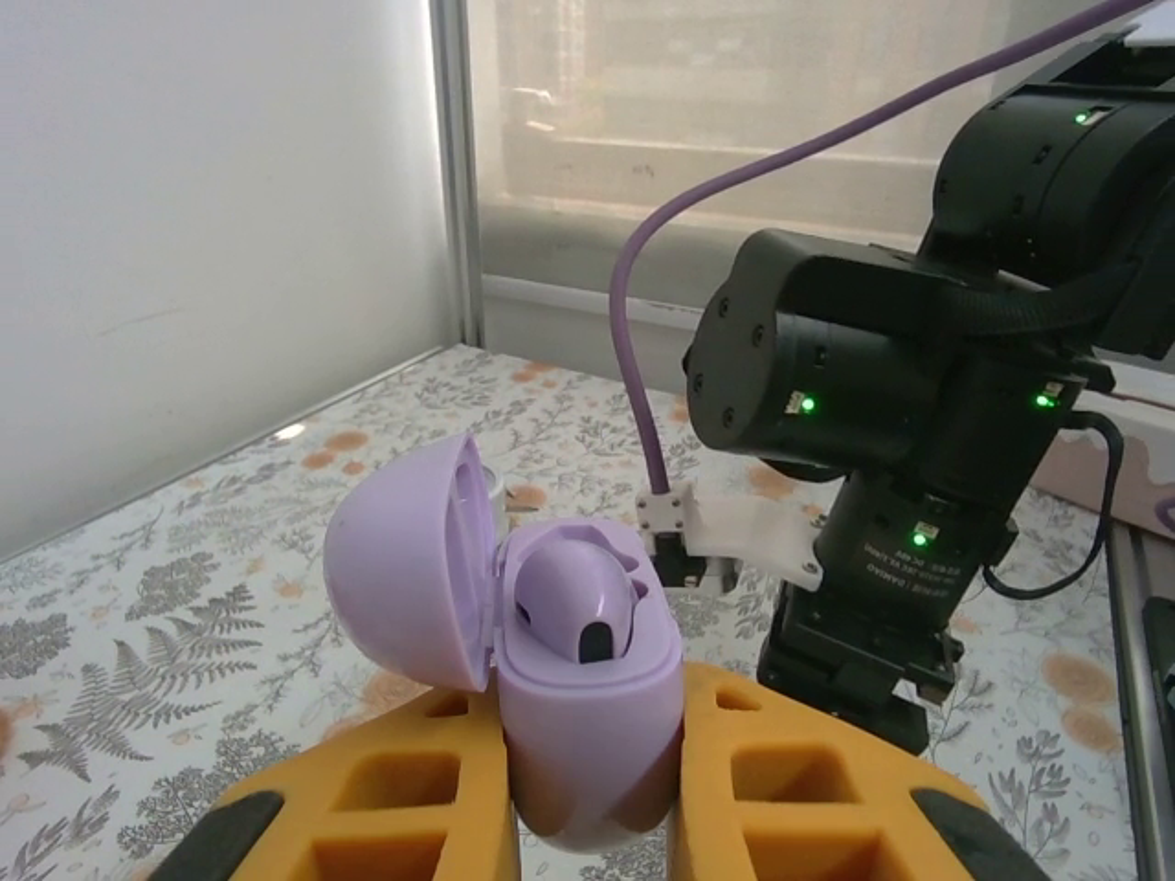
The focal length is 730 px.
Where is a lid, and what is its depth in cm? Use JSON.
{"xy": [410, 536], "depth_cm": 7.1}
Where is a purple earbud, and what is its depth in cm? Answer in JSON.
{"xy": [573, 588], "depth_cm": 7.5}
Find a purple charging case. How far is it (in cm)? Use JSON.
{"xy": [423, 588], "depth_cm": 6.9}
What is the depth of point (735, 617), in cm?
48.2
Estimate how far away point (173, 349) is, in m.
0.672
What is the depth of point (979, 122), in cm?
24.1
